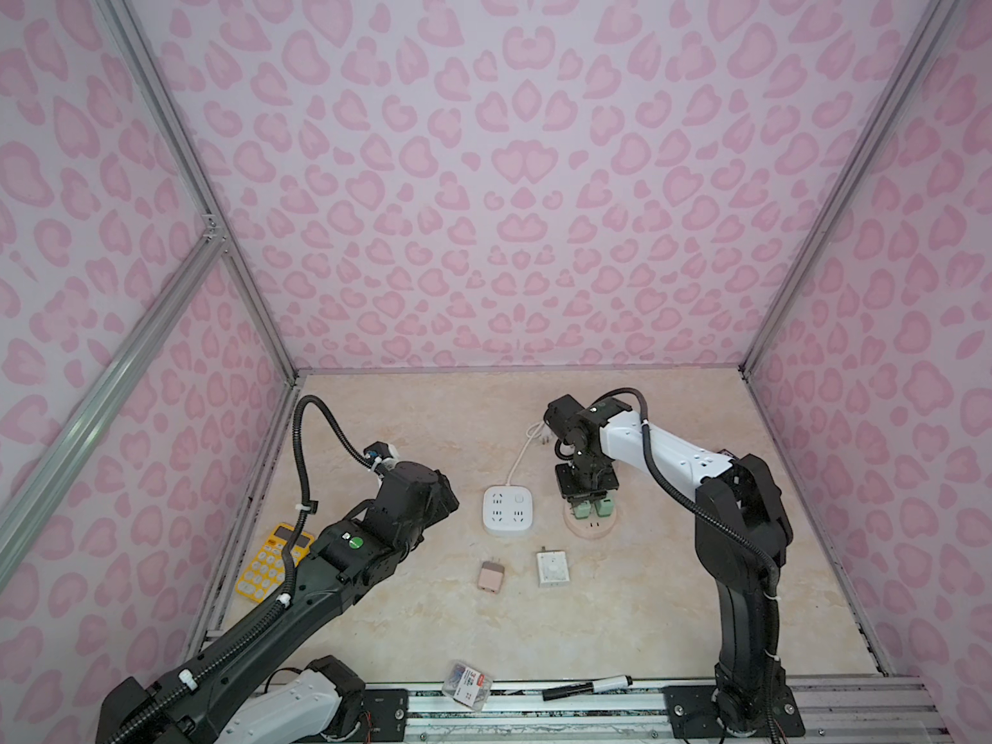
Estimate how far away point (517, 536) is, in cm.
94.1
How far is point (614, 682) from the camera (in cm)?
76.8
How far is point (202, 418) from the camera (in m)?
0.934
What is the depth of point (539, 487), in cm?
101.0
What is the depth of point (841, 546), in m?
0.960
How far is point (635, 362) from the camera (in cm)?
126.3
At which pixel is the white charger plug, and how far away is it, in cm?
(553, 566), 87.6 cm
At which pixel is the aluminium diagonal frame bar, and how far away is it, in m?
(4, 528), 0.532 m
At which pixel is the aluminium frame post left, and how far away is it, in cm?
(204, 200), 89.2 cm
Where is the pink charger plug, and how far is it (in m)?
(492, 572), 0.881 m
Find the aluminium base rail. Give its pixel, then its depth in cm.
(634, 719), 75.1 cm
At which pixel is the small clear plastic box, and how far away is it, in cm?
(464, 683), 75.7 cm
